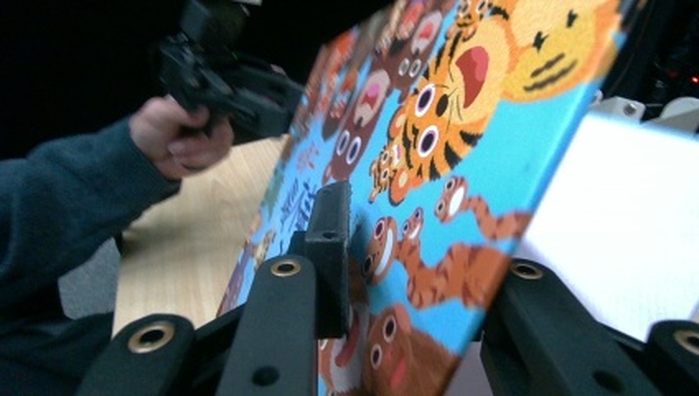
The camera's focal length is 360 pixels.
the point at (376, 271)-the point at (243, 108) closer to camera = point at (376, 271)
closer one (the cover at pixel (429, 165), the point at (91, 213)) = cover at pixel (429, 165)
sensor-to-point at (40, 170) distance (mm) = 314
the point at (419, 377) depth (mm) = 67
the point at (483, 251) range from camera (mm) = 64
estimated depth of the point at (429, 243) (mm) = 78
